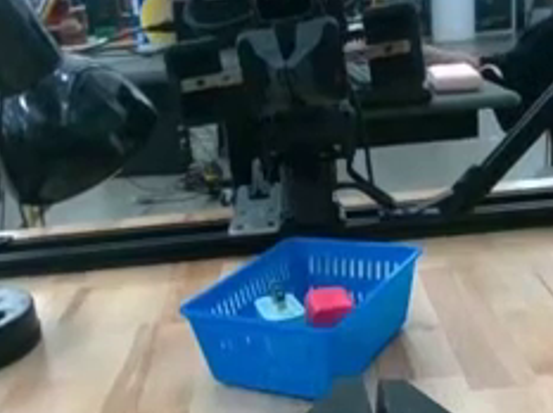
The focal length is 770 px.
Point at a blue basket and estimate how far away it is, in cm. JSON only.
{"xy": [285, 357], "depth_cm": 49.3}
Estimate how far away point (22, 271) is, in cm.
77.6
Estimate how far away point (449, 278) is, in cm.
65.0
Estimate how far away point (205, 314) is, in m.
0.519
